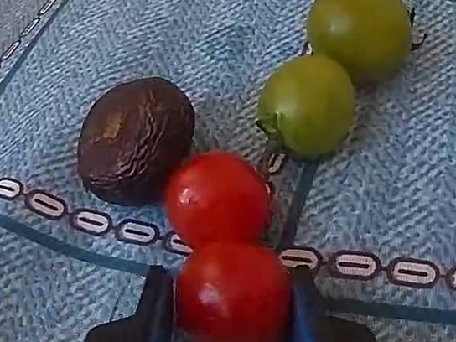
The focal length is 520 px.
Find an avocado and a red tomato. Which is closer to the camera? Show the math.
Avocado: pixel (135, 139), depth ≈ 13.9 cm
Red tomato: pixel (232, 291), depth ≈ 10.9 cm
Compare the depths: 10.9 < 13.9
Answer: red tomato
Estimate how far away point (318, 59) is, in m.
0.15
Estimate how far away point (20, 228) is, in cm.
15.2
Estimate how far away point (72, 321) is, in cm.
13.5
